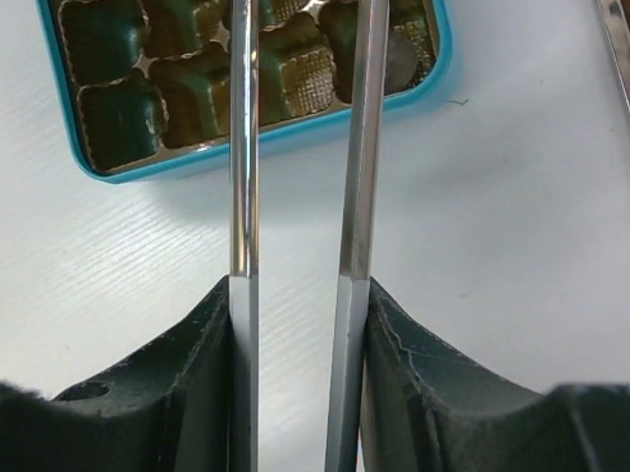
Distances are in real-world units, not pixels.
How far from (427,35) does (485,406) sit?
23.2 centimetres

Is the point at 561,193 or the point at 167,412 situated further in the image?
the point at 561,193

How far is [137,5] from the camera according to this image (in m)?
0.28

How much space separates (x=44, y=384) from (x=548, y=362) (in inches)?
10.64

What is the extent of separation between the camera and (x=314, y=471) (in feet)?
0.93

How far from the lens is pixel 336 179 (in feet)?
1.00

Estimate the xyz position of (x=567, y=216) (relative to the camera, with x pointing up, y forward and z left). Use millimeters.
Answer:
(10, 291, -132)

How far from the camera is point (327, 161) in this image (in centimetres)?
30.8

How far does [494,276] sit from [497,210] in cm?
3.5

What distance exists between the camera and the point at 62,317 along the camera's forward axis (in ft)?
1.02

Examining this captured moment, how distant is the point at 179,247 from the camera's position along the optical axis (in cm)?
31.0

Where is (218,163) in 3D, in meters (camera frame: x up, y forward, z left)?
(0.041, 0.310, 0.054)

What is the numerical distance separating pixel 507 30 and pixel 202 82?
0.17 meters

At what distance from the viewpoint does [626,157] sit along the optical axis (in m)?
0.29

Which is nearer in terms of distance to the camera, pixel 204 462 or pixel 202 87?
pixel 204 462

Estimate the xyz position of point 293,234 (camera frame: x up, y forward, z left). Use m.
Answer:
(0.001, 0.304, 0.012)

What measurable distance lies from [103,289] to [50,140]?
98 millimetres

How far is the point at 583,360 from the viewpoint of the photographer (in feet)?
0.92

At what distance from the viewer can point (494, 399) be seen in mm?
70

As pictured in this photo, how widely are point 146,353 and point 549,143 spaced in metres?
0.27

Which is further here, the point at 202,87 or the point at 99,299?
the point at 99,299

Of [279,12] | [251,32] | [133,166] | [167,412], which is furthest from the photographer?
[279,12]

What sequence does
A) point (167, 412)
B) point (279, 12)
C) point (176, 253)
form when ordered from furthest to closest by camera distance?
1. point (176, 253)
2. point (279, 12)
3. point (167, 412)
